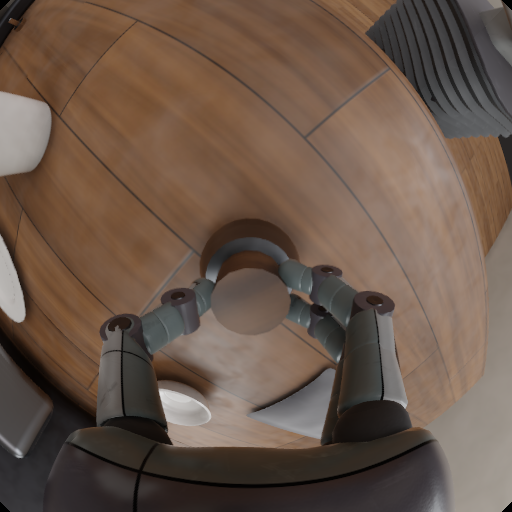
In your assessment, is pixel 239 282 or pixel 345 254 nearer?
pixel 239 282

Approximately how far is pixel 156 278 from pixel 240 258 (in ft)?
0.31

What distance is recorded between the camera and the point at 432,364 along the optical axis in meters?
0.24

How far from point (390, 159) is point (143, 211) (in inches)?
8.14

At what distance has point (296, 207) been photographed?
0.15 m

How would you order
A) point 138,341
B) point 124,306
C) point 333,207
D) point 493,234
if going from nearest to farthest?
point 138,341 → point 333,207 → point 124,306 → point 493,234

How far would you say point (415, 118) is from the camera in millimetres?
126

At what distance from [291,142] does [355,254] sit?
0.10 meters

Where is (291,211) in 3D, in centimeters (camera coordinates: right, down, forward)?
(2.6, -3.3, 15.5)

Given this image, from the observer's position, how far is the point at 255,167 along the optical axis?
0.14 metres

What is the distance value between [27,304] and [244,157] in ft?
1.21

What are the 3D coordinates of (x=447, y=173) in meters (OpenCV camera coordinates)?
(0.192, -0.083, 0.142)

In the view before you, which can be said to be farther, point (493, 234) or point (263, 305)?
point (493, 234)

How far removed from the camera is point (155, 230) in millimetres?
157

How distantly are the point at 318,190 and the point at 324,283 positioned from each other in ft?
0.28

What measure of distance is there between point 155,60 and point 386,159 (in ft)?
0.68

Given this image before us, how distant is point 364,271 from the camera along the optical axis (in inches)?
6.84

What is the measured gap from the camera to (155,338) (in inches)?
3.12

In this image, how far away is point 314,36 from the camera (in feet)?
0.34

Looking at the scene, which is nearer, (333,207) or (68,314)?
(333,207)

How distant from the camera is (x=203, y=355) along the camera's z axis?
0.20 m

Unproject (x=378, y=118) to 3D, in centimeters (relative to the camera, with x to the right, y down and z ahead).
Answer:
(10.0, -11.2, 12.9)

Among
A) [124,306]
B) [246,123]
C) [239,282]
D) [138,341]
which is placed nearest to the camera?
[138,341]
